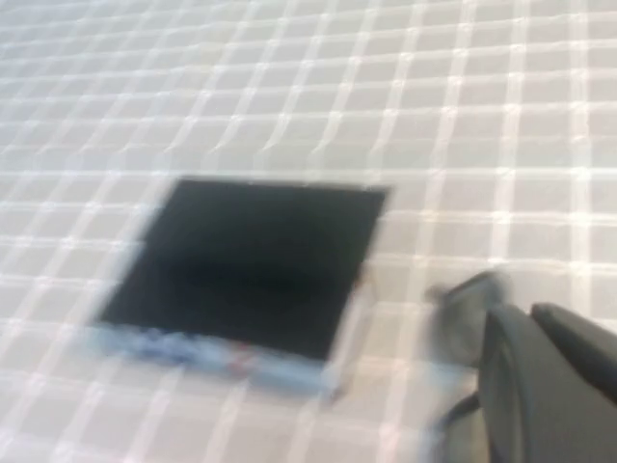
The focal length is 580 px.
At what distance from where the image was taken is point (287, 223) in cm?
38.6

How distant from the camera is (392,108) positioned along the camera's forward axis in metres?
0.504

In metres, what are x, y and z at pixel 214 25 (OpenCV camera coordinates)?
(-0.100, -0.247, 0.678)

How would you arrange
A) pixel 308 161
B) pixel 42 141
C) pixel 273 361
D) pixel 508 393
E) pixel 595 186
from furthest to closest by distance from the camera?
pixel 42 141 > pixel 308 161 > pixel 595 186 > pixel 273 361 > pixel 508 393

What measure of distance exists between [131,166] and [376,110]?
0.228 metres

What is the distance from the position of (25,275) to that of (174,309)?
0.170m

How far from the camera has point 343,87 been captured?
541 mm

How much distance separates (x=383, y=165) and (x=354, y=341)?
0.530 feet

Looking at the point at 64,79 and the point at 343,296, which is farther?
the point at 64,79

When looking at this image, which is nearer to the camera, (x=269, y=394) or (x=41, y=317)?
(x=269, y=394)

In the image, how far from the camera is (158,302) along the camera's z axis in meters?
0.378

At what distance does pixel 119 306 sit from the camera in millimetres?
385

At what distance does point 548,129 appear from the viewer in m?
0.445

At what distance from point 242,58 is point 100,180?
0.203 metres

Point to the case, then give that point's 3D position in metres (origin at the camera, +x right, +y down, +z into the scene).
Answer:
[246,261], at (-0.035, 0.015, 0.376)

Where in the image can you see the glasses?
(468, 300)

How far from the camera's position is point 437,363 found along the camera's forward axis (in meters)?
0.338

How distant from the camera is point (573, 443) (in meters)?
0.065

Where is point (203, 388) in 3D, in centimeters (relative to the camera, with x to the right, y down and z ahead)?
(-5.9, 9.3, 35.9)
